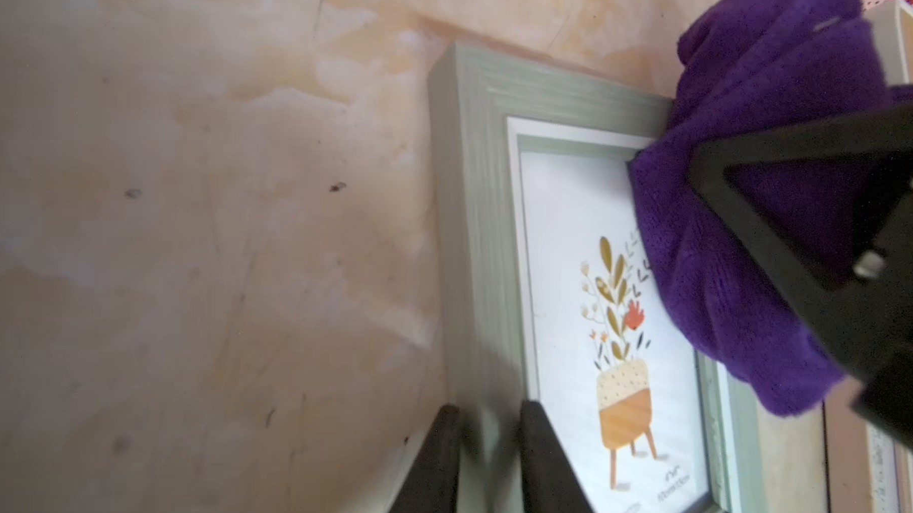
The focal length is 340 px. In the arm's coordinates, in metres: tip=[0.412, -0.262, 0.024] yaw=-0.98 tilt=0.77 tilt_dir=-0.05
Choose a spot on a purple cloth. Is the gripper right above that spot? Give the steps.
Purple cloth: at (779, 57)
Spot straight below the gripper: (483, 419)
Gap right in the image ≈ 0.082 m
Gap up in the image ≈ 0.103 m
Image right, in the arm's axes = (cos(yaw), sin(yaw)) = (cos(-0.98), sin(-0.98)) = (0.557, -0.830)
Image up, in the arm's axes = (-sin(yaw), cos(yaw)) = (0.830, 0.557)
Move = gap right × image right + gap up × image up = 0.082 × (0.557, -0.830) + 0.103 × (0.830, 0.557) = (0.131, -0.011) m
Target = tip + move = (0.412, -0.262) + (0.131, -0.011) = (0.543, -0.273) m
Distance to move = √(0.131² + (-0.011)²) = 0.131 m
Lined up (within 0.02 m)? 0.131 ≥ 0.02, so no
